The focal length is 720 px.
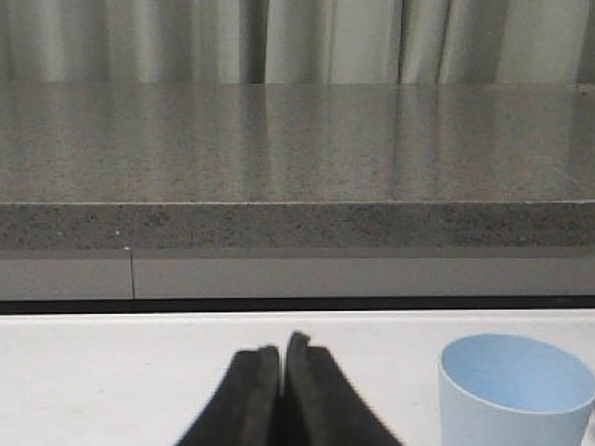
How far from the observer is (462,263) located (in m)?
0.61

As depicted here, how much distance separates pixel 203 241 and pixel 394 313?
0.17m

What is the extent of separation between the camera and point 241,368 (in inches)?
4.43

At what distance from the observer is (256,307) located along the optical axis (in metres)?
0.61

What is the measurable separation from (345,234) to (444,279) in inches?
3.99

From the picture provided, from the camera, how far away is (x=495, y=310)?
2.042 ft

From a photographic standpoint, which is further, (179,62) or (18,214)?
(179,62)

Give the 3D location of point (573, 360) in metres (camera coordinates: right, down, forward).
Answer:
(0.143, 0.071, 0.380)

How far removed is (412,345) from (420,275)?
79mm

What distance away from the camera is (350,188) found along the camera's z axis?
600 mm

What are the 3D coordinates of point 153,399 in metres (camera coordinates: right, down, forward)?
(-0.096, 0.118, 0.476)

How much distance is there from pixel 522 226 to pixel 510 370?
0.20m

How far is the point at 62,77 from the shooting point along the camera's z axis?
1013 millimetres

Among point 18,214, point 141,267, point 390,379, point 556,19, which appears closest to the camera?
point 390,379

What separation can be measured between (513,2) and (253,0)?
35.9 cm

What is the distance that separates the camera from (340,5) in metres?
0.99

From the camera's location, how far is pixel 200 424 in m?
0.09

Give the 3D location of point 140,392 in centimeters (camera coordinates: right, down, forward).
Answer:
(-10.6, 11.4, 48.3)

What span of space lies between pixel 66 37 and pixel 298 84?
327 millimetres

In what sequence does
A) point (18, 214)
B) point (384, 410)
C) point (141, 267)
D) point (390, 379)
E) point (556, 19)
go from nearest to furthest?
point (384, 410), point (390, 379), point (18, 214), point (141, 267), point (556, 19)

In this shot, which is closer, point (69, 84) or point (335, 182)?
point (335, 182)

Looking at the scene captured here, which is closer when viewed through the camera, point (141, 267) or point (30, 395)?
point (30, 395)

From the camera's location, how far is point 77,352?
1.739 feet
